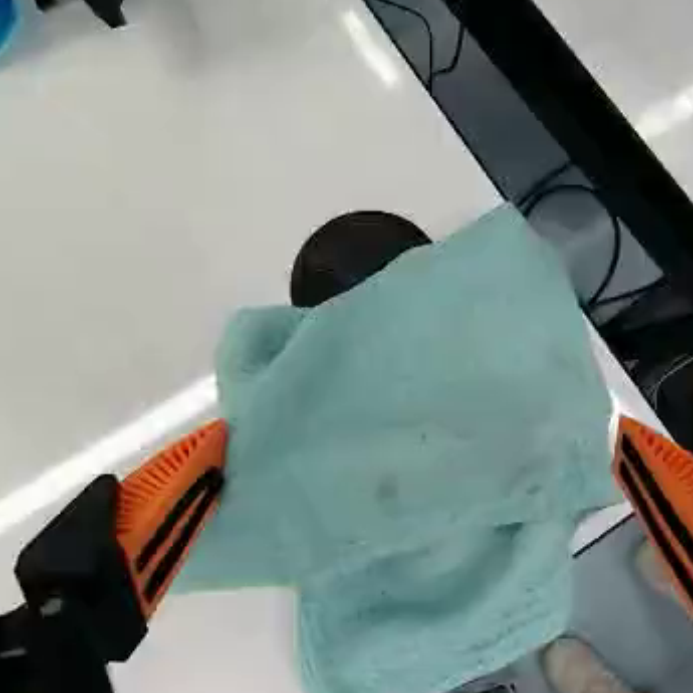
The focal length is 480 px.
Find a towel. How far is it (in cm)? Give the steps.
Position in the image: (418, 448)
Endpoints: (332, 297), (449, 690)
Size in the image = √((449 − 332)² + (690 − 297)²) = 410 px
Actual size ≈ 19.7 cm
Depth = focal length × actual size / size in the image = 480 × 19.7 / 410 = 23.1 cm
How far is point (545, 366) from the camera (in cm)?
24.4
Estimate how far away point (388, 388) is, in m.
0.236
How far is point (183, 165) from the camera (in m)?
0.289
